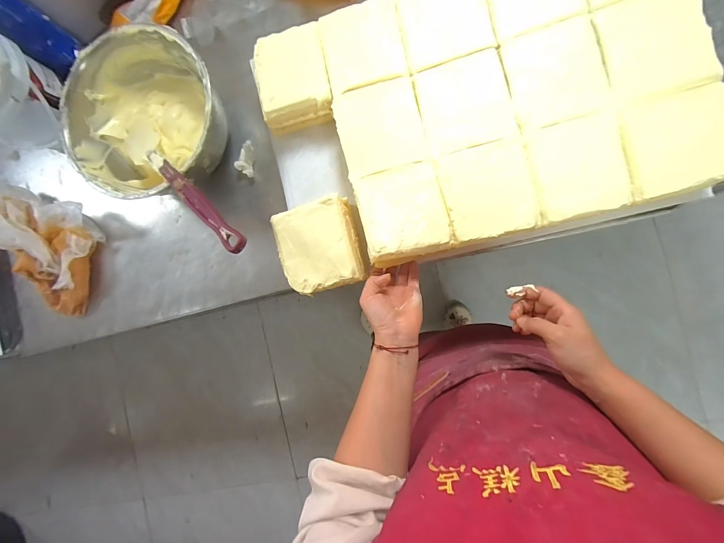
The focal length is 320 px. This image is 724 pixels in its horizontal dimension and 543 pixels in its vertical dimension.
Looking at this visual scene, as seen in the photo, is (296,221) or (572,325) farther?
(296,221)

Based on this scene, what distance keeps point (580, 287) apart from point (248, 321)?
129.7 cm

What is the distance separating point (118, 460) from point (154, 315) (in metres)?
1.30

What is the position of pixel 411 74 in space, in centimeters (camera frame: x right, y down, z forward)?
(6.8, -27.2, 44.4)

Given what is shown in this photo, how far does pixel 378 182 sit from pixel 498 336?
39.1 cm

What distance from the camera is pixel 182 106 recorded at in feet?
1.84

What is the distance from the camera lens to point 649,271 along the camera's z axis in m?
1.12

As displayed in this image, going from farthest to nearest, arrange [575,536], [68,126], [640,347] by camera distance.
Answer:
[640,347] → [68,126] → [575,536]

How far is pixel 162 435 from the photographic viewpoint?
1395 millimetres

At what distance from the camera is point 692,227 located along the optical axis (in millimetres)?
1074

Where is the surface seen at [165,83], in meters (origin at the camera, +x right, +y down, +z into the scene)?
(-0.352, -0.336, 0.578)

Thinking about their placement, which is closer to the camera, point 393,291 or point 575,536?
point 575,536

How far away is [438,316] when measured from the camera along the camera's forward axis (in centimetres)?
124.3

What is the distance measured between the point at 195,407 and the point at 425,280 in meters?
1.11

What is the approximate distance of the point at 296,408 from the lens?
4.397ft

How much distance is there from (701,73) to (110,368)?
1906mm

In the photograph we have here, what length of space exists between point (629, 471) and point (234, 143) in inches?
25.97

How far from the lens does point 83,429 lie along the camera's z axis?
1.42 metres

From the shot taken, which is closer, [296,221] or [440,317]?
[296,221]

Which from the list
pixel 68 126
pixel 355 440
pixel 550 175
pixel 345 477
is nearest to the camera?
pixel 345 477

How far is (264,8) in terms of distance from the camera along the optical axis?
1.841ft

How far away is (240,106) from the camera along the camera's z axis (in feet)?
1.89

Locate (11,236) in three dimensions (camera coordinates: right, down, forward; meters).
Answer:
(-0.609, -0.061, 0.560)
